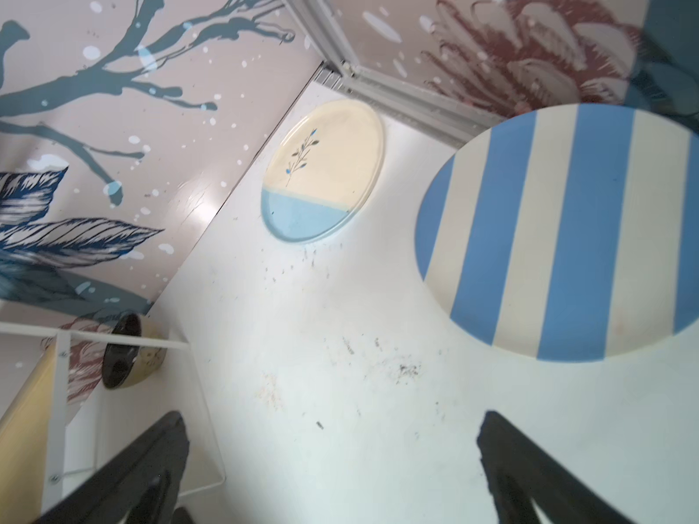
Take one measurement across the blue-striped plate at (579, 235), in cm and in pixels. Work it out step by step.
Physical span ≈ 19.9 cm
Edge pixels: (571, 104), (587, 361)
Apparent span = √((587 - 571)² + (361 - 104)²) = 257 px
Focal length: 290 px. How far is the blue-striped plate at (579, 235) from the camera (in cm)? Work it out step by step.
Depth = focal length × physical span / apparent span = 290 × 19.9 / 257 = 22.5 cm
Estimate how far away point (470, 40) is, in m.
0.299
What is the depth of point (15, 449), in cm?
29.4
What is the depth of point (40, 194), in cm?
46.0
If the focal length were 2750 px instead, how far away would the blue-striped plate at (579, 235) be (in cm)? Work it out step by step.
Depth = focal length × physical span / apparent span = 2750 × 19.9 / 257 = 212.9 cm
